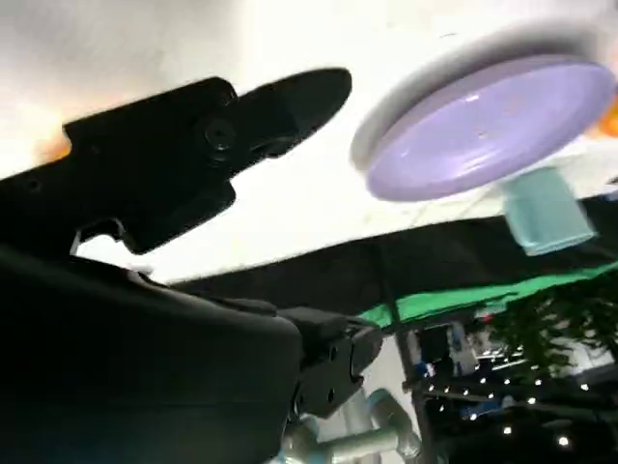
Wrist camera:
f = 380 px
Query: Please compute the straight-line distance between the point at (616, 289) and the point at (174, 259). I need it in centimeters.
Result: Best guess: 456.9 centimeters.
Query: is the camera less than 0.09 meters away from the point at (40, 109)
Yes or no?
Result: No.
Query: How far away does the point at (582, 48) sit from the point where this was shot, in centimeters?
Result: About 25.9 centimeters from the camera.
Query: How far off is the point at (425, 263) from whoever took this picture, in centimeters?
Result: Somewhere near 96.5 centimeters.
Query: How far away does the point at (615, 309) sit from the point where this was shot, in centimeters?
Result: Its depth is about 372.1 centimeters.
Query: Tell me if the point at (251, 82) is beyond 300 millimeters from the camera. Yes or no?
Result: No.
